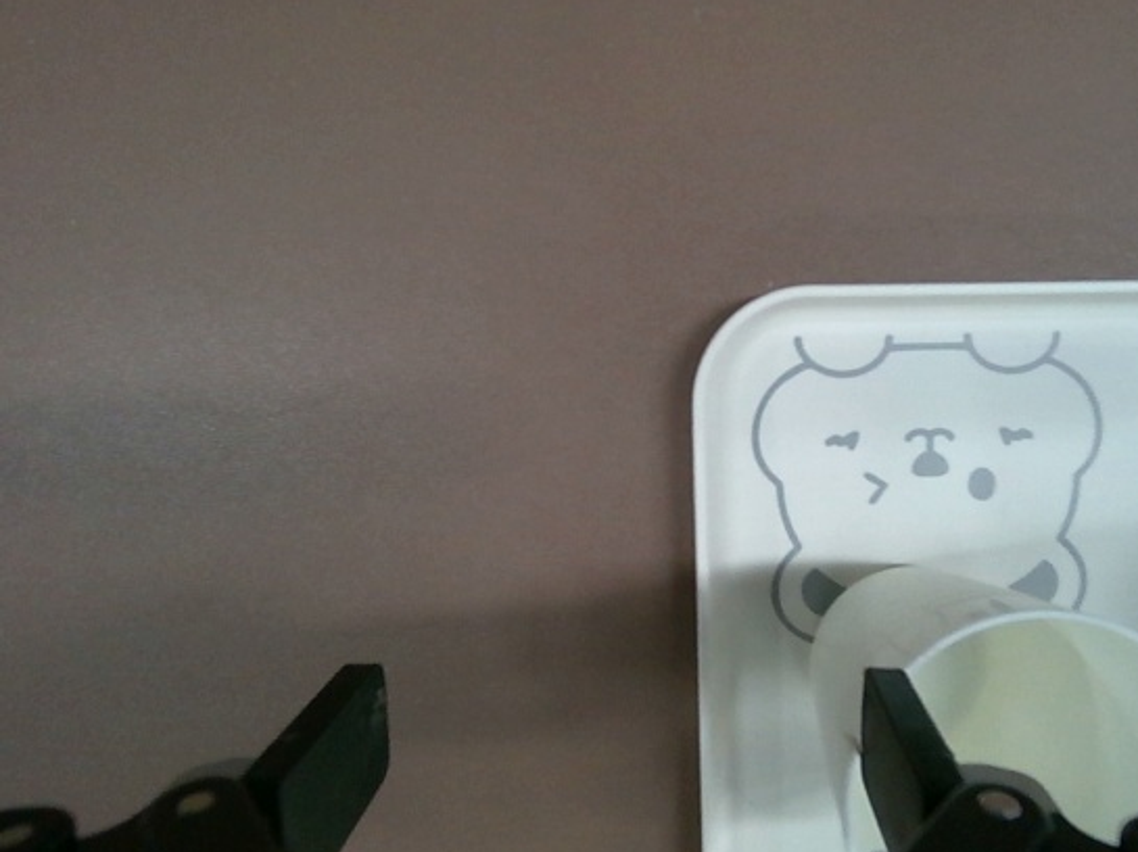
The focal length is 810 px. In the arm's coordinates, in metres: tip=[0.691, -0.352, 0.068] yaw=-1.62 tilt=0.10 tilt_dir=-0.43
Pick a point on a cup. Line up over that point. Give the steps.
Cup: at (1074, 736)
Going straight down, the gripper lands at: (631, 618)
Offset right in the picture ≈ 0.113 m
Offset up in the picture ≈ -0.023 m
Picture right, in the arm's axes = (cos(yaw), sin(yaw)) = (cos(-1.62), sin(-1.62)) = (-0.049, -0.999)
Picture up, in the arm's axes = (-sin(yaw), cos(yaw)) = (0.999, -0.049)
Move = offset right × picture right + offset up × picture up = 0.113 × (-0.049, -0.999) + (-0.023) × (0.999, -0.049) = (-0.029, -0.112) m
Target = tip + move = (0.691, -0.352) + (-0.029, -0.112) = (0.662, -0.464) m
Distance to move = √((-0.029)² + (-0.112)²) = 0.116 m
Lined up before the move (within 0.02 m)? 0.116 ≥ 0.02, so no
